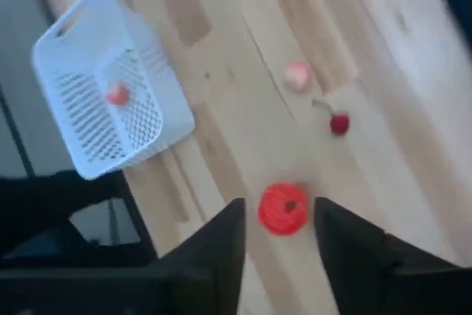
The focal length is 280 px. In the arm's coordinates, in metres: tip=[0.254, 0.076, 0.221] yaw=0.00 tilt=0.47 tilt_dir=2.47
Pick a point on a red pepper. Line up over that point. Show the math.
Red pepper: pixel (281, 210)
Spot straight below the gripper: (338, 160)
Offset right in the image ≈ -0.055 m
Offset up in the image ≈ -0.051 m
Image right, in the arm's axes = (cos(yaw), sin(yaw)) = (cos(0.00), sin(0.00)) = (1.000, 0.000)
Image up, in the arm's axes = (-sin(yaw), cos(yaw)) = (0.000, 1.000)
Move = offset right * image right + offset up * image up = -0.055 * (1.000, 0.000) + (-0.051) * (0.000, 1.000) = (-0.055, -0.051) m
Goal = tip + move = (0.254, 0.076) + (-0.055, -0.051) = (0.199, 0.025) m
Distance to move = sqrt((-0.055)^2 + (-0.051)^2) = 0.075 m
Lined up before moving (within 0.02 m)? 0.075 >= 0.02, so no
